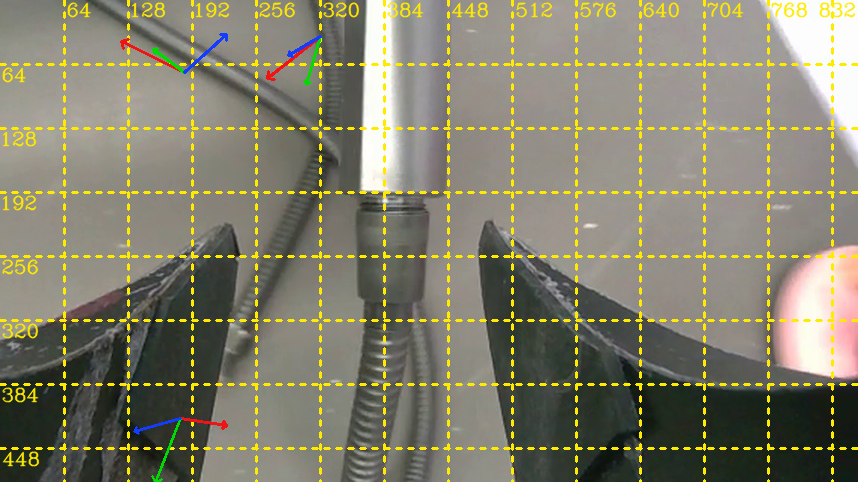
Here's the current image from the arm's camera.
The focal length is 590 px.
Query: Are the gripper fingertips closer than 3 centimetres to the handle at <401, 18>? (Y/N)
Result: N.
